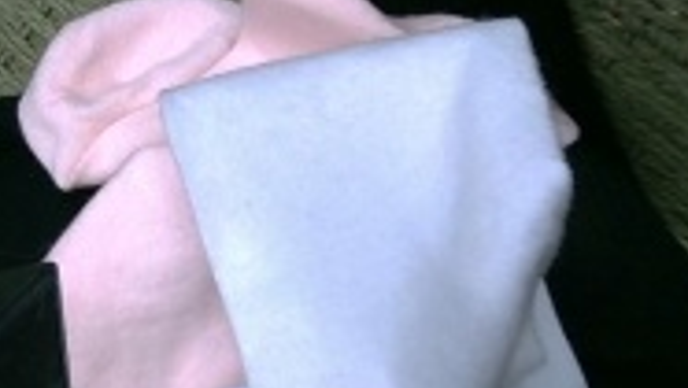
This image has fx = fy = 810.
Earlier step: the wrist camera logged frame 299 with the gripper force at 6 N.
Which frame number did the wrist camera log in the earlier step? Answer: The wrist camera logged frame 299.
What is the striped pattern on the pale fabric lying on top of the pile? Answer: The pale fabric on top has no stripes; it looks plain.
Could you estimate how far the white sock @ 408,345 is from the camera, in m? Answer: 0.168
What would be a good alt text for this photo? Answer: Close-up of soft pale and pink fabric items piled on a black surface, with a rough textured background in the corners.
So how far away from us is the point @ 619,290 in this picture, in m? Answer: 0.206
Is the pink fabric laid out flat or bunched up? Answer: The pink fabric is bunched up, with a rounded fold at the upper left.
